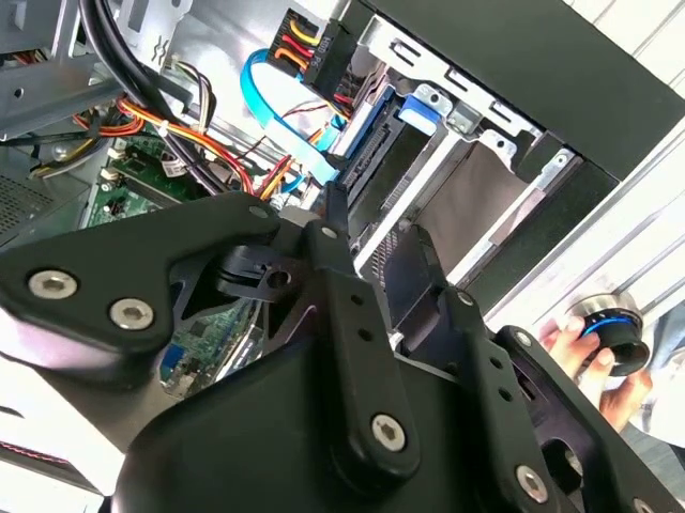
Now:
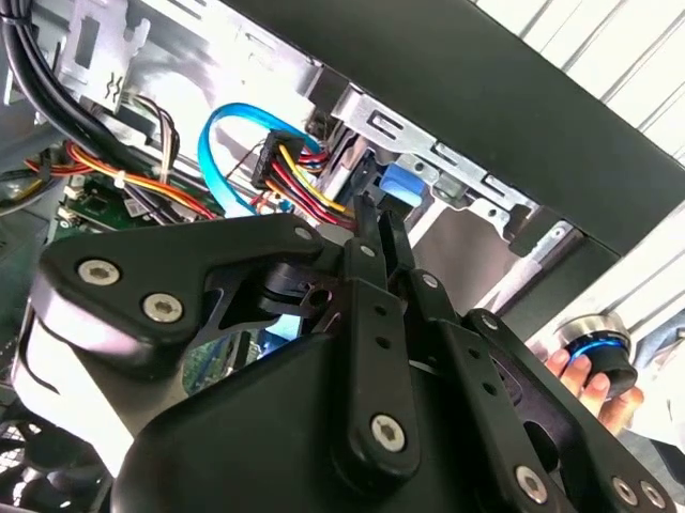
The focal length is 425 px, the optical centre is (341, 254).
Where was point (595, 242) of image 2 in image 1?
[594, 166]
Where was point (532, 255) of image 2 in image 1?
[537, 183]
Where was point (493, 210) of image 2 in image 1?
[501, 141]
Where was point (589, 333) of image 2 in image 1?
[600, 311]
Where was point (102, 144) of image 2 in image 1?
[149, 97]
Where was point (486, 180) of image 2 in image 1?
[494, 106]
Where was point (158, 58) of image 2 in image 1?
[198, 31]
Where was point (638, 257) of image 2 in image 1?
[650, 234]
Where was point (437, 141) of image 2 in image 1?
[450, 68]
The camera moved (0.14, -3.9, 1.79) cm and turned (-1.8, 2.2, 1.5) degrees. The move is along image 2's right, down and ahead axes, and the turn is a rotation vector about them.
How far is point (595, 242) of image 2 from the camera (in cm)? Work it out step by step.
Match in image 1: (594, 166)
Lens distortion: small
Without the rotation = (594, 166) rotated by (1.8, -2.2, -1.5) degrees = (572, 148)
Shift in y = 148 - 242 = -94 px
Pixels from centre = 148 - 254 = -106 px
Depth = (focal length * move down - pixels from centre * move ahead) / shift = (425 * (-3.9) - (-106) * 1.79) / (-94) = (-1657.5 - (-189.74)) / (-94) = -1467.76 / (-94) = 15.6 cm
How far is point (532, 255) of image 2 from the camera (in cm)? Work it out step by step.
Match in image 1: (537, 183)
Lens distortion: small
Without the rotation = (537, 183) rotated by (1.8, -2.2, -1.5) degrees = (517, 166)
Shift in y = 166 - 255 = -89 px
Pixels from centre = 166 - 254 = -88 px
Depth = (focal length * move down - pixels from centre * move ahead) / shift = (425 * (-3.9) - (-88) * 1.79) / (-89) = (-1657.5 - (-157.52)) / (-89) = -1499.98 / (-89) = 16.9 cm
